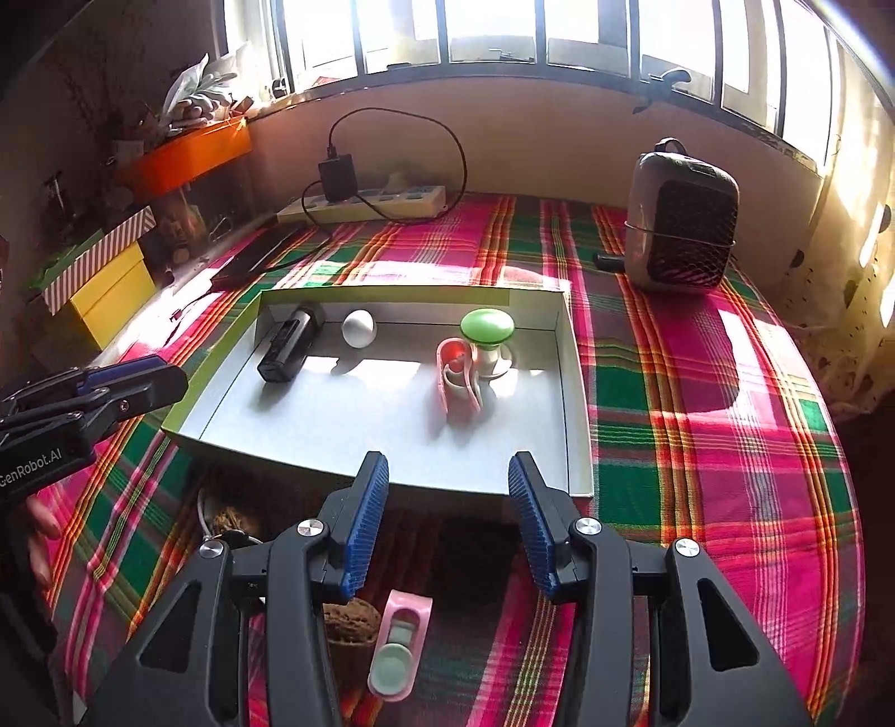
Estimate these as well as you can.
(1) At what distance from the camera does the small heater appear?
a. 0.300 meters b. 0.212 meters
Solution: b
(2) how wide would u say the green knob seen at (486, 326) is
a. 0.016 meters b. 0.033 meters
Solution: b
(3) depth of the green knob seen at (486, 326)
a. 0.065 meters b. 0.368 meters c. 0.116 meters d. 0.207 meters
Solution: d
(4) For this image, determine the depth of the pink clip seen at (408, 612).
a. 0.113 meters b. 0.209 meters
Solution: a
